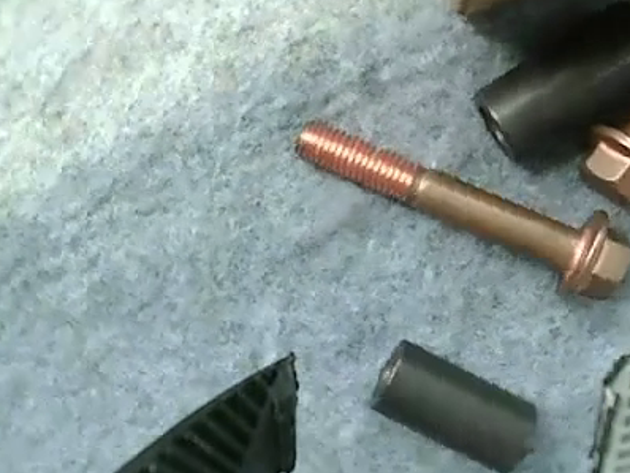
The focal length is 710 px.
Give the depth of pixel [432, 389] relative to the camera.
15.6 cm.

How far is pixel [504, 359] from me, looking through this camera?
16.7 cm.

What is the depth value of pixel [203, 87]?
17.0 cm.

How far off is pixel [225, 160] from whoever took this picture?
17.1 cm.

Quick one: depth of pixel [295, 102]?
16.7 cm.

30 cm — is pixel [505, 339] closer than that to the camera?
Yes.

Straight-line distance, pixel [203, 87] to pixel [504, 359]?
9.6 cm.

